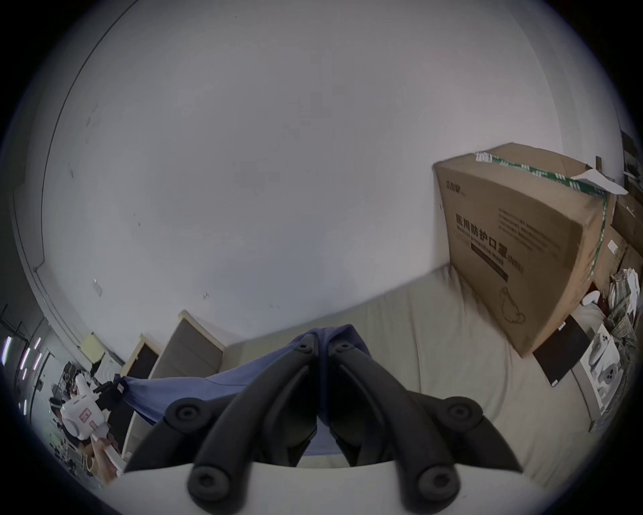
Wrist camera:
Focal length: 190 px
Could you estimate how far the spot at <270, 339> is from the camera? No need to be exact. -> Approximately 40 inches
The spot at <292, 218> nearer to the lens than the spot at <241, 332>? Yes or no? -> Yes
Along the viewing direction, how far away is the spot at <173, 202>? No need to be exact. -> Approximately 26 inches
